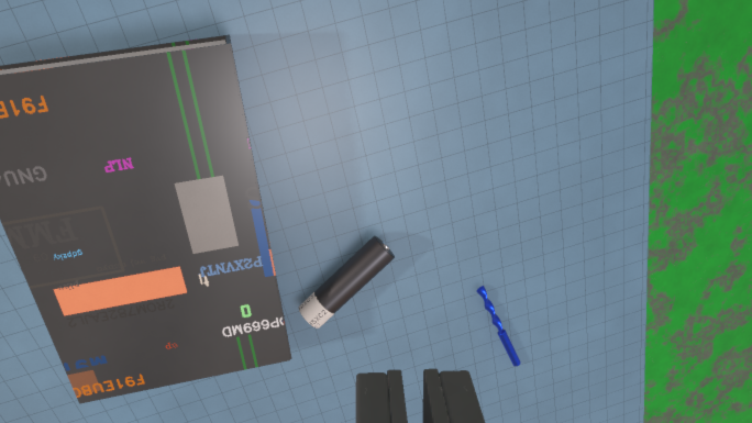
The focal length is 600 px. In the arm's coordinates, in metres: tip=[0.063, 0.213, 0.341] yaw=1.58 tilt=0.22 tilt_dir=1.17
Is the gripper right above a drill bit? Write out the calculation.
Drill bit: at (499, 326)
Going straight down, the gripper lands at: (272, 82)
Offset right in the picture ≈ 0.138 m
Offset up in the picture ≈ -0.172 m
Picture right, in the arm's axes = (cos(yaw), sin(yaw)) = (cos(1.58), sin(1.58)) = (-0.009, 1.000)
Picture up, in the arm's axes = (-sin(yaw), cos(yaw)) = (-1.000, -0.009)
Move = offset right × picture right + offset up × picture up = 0.138 × (-0.009, 1.000) + (-0.172) × (-1.000, -0.009) = (0.171, 0.140) m
Goal = tip + move = (0.063, 0.213) + (0.171, 0.140) = (0.234, 0.353) m
Distance to move = √(0.171² + 0.140²) = 0.221 m
Lined up (within 0.02 m)? 0.221 ≥ 0.02, so no
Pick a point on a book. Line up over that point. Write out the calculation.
Book: at (132, 211)
Going straight down, the gripper lands at: (272, 82)
Offset right in the picture ≈ -0.076 m
Offset up in the picture ≈ -0.050 m
Picture right, in the arm's axes = (cos(yaw), sin(yaw)) = (cos(1.58), sin(1.58)) = (-0.009, 1.000)
Picture up, in the arm's axes = (-sin(yaw), cos(yaw)) = (-1.000, -0.009)
Move = offset right × picture right + offset up × picture up = -0.076 × (-0.009, 1.000) + (-0.050) × (-1.000, -0.009) = (0.051, -0.076) m
Goal = tip + move = (0.063, 0.213) + (0.051, -0.076) = (0.114, 0.137) m
Distance to move = √(0.051² + (-0.076)²) = 0.092 m
Lined up before moving (within 0.02 m)? 0.092 ≥ 0.02, so no
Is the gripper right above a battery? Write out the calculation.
Battery: at (346, 281)
Going straight down, the gripper lands at: (272, 82)
Offset right in the picture ≈ 0.031 m
Offset up in the picture ≈ -0.114 m
Picture right, in the arm's axes = (cos(yaw), sin(yaw)) = (cos(1.58), sin(1.58)) = (-0.009, 1.000)
Picture up, in the arm's axes = (-sin(yaw), cos(yaw)) = (-1.000, -0.009)
Move = offset right × picture right + offset up × picture up = 0.031 × (-0.009, 1.000) + (-0.114) × (-1.000, -0.009) = (0.114, 0.032) m
Goal = tip + move = (0.063, 0.213) + (0.114, 0.032) = (0.177, 0.245) m
Distance to move = √(0.114² + 0.032²) = 0.118 m
Lined up (within 0.02 m)? 0.118 ≥ 0.02, so no
